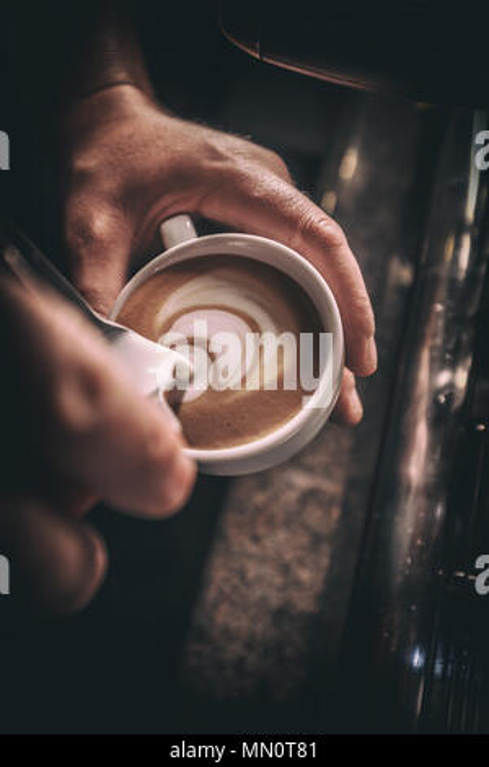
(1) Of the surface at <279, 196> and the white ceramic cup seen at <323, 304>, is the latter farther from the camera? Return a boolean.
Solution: false
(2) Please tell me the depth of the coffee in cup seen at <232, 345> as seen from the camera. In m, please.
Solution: 0.26
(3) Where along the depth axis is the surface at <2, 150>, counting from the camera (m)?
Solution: 0.37
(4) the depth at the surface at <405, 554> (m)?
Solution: 0.28
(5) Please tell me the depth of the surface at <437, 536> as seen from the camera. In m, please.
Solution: 0.27
